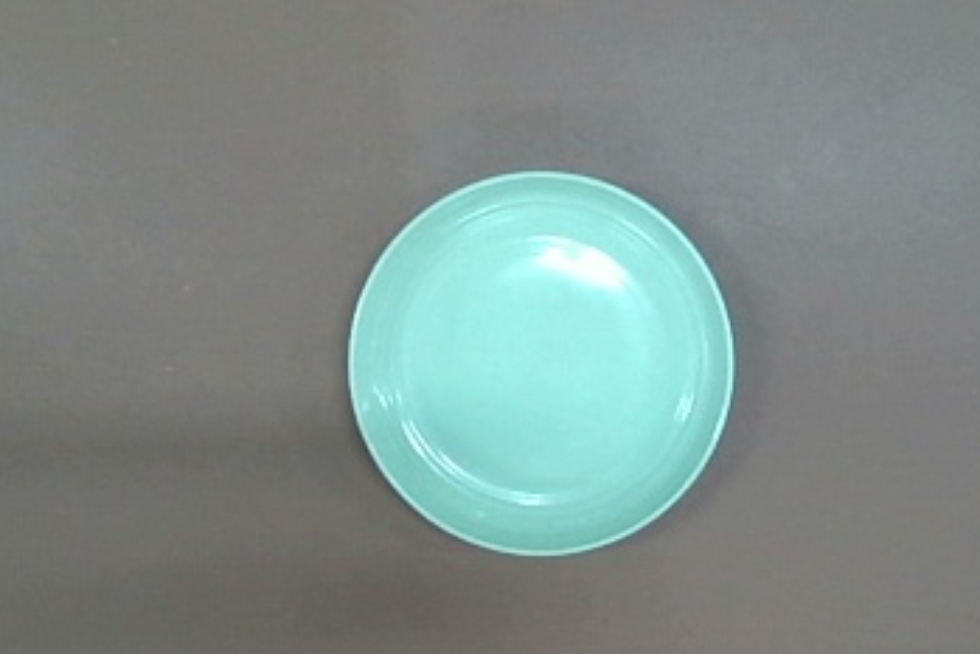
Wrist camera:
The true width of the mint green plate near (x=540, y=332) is 19.8 cm.
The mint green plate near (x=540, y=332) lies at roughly 57.8 cm from the camera.
